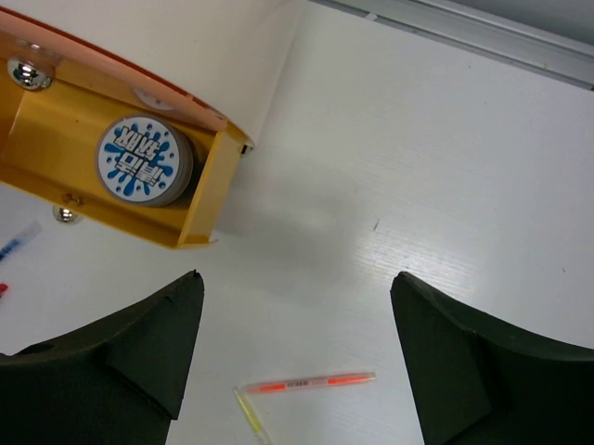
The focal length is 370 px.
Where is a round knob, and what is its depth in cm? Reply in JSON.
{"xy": [30, 76], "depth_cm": 20.8}
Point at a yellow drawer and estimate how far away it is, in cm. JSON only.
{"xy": [52, 129], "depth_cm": 32.6}
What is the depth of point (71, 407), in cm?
6.3
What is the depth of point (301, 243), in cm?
41.2
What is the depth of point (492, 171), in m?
0.40
